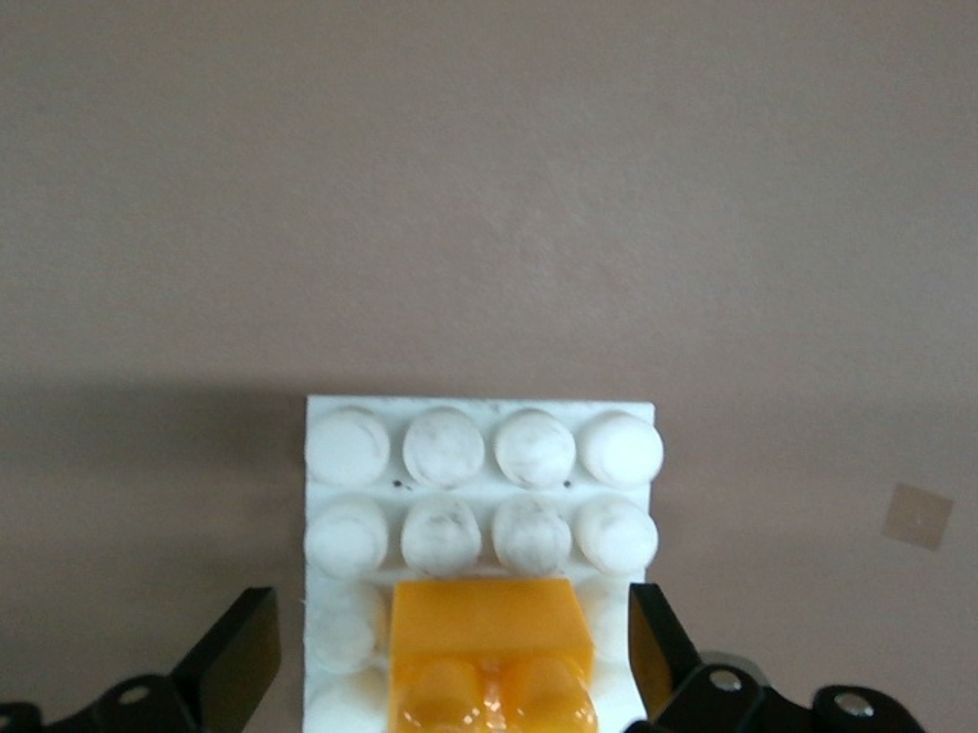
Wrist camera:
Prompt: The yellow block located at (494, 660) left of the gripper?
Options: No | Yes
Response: No

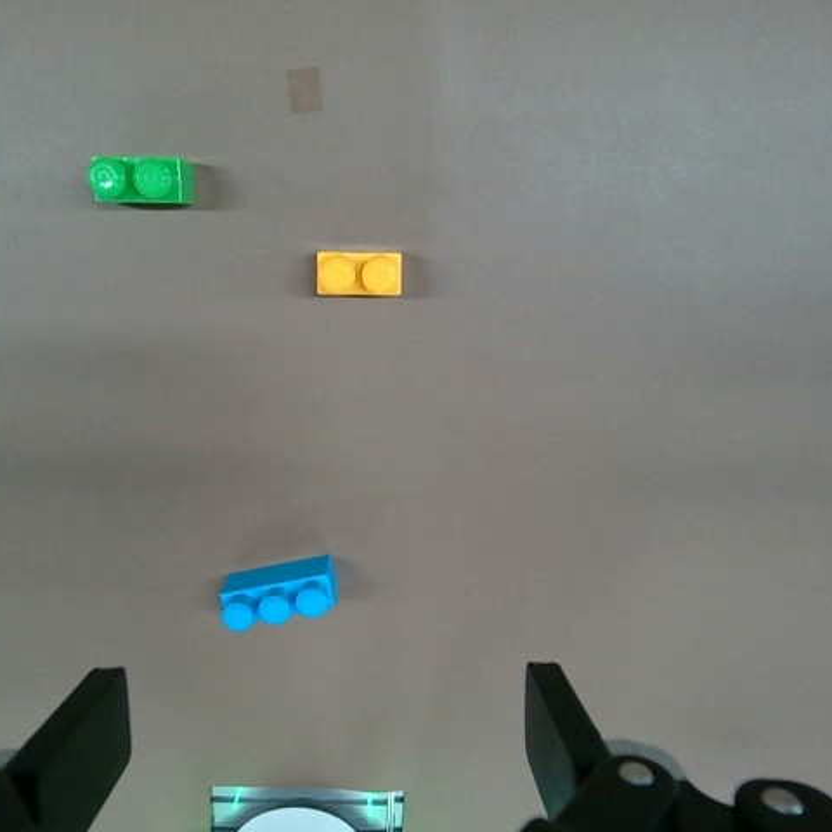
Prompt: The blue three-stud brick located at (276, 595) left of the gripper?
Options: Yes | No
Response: Yes

